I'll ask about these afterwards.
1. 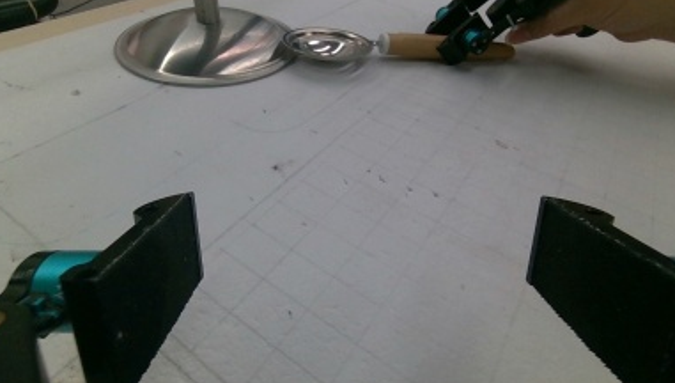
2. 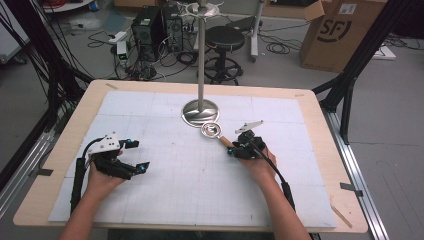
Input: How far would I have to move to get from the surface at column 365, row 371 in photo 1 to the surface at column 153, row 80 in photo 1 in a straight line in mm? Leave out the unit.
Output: 243
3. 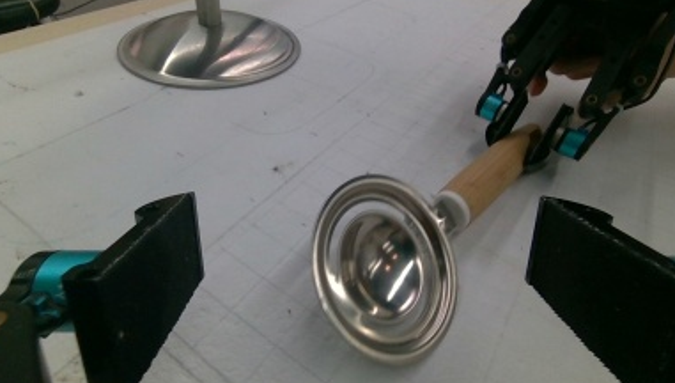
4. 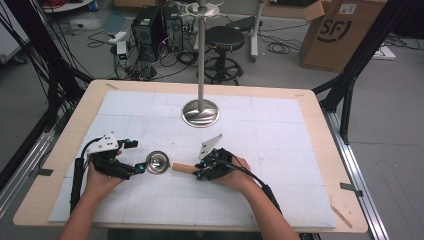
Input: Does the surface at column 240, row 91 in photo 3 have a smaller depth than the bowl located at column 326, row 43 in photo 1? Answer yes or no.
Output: Yes
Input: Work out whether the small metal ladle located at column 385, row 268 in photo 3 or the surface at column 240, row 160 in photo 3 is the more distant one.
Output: surface at column 240, row 160 in photo 3
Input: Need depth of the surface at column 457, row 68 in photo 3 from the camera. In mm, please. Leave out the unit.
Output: 342
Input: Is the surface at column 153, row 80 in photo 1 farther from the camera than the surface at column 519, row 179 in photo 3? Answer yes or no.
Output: Yes
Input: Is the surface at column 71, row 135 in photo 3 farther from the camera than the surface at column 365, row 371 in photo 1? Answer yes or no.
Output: Yes
